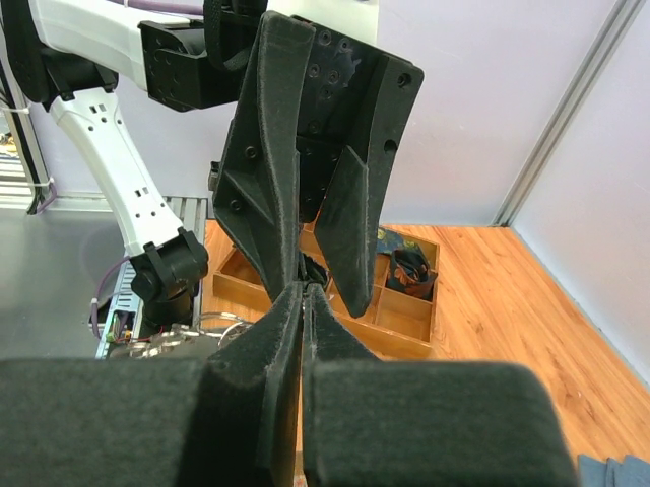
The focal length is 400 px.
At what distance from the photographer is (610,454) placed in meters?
0.542

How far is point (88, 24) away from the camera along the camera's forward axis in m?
0.345

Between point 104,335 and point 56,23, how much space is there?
1.251ft

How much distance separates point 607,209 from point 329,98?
0.771m

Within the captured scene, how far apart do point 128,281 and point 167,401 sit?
66.1cm

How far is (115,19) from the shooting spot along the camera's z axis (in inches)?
12.79

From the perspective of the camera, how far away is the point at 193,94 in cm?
27.9

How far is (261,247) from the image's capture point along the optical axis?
0.183 metres

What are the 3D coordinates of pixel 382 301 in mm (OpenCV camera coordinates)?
(101, 102, 661)

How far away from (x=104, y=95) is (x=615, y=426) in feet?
2.699

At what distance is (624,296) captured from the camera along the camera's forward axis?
0.706 metres

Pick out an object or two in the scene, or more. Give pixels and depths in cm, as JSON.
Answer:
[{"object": "shallow wooden compartment tray", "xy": [406, 315], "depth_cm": 66.3}]

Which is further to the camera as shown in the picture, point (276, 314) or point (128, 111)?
point (128, 111)

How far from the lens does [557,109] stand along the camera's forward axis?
2.723 ft

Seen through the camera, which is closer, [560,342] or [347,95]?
[347,95]

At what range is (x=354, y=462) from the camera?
0.029 m

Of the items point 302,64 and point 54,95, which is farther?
point 54,95

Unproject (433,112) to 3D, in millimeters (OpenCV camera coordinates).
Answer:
(222, -258, 788)
